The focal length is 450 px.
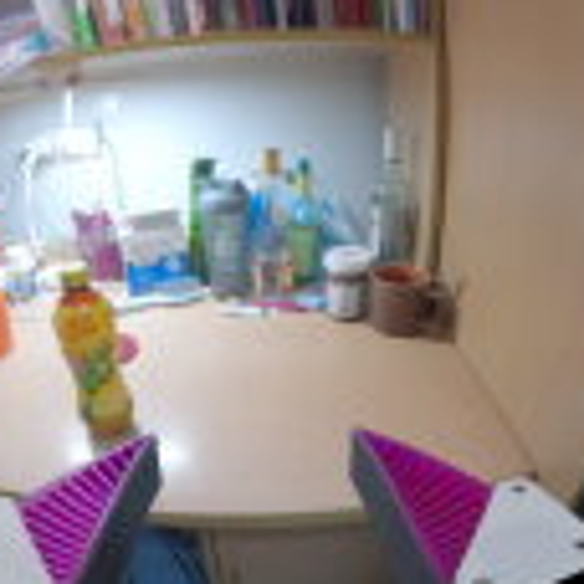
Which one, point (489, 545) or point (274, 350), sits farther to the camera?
point (274, 350)

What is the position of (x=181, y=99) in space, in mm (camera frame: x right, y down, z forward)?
(-232, -412, 878)

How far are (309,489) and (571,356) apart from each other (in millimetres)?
299

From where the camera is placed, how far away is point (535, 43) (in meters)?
0.370

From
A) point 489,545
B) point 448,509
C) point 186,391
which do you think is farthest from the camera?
point 186,391

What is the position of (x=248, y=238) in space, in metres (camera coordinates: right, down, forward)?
(-0.078, -0.098, 0.808)

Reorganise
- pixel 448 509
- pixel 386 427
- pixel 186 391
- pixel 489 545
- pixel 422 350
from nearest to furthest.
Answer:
1. pixel 489 545
2. pixel 448 509
3. pixel 386 427
4. pixel 186 391
5. pixel 422 350

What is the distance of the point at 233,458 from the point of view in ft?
1.543

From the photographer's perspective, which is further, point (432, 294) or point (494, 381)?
point (432, 294)

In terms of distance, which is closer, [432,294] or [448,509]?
[448,509]

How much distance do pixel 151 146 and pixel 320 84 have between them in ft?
1.294

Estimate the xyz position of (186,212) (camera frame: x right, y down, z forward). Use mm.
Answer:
(-238, -180, 990)

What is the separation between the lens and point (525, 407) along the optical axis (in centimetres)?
47.3

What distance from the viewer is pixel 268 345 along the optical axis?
0.695 meters

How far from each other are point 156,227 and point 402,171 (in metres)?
0.495

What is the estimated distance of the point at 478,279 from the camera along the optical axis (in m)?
0.599

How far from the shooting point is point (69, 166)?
909 millimetres

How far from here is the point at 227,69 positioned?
2.814 feet

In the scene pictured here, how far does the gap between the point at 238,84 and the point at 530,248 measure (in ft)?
2.259

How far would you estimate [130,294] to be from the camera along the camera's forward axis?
32.93 inches

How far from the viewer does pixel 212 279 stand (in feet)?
2.719

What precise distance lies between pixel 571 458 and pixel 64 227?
1.079 m

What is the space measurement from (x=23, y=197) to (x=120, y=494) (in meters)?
1.048
